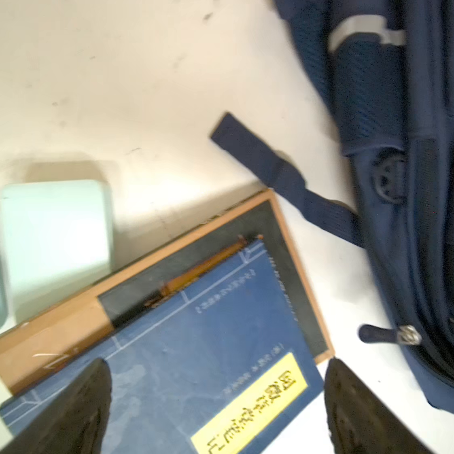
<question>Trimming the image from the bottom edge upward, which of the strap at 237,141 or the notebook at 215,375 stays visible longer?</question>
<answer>The strap</answer>
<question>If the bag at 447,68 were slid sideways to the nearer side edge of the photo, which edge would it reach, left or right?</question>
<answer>Right</answer>
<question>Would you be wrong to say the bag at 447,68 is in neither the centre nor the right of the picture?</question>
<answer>Yes</answer>
